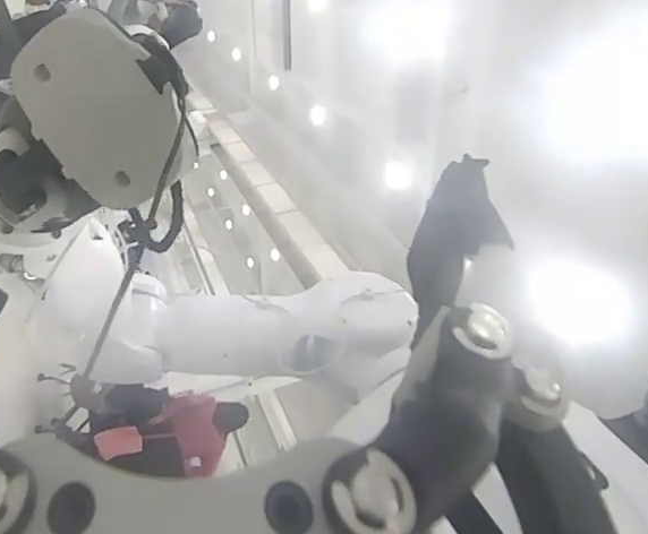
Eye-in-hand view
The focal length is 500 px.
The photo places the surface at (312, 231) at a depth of 705 centimetres.
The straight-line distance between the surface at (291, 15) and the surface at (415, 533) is 698 centimetres.
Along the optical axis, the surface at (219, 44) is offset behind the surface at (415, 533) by 695 centimetres.
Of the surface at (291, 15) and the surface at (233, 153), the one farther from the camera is the surface at (233, 153).
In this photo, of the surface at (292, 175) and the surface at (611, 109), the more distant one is the surface at (292, 175).
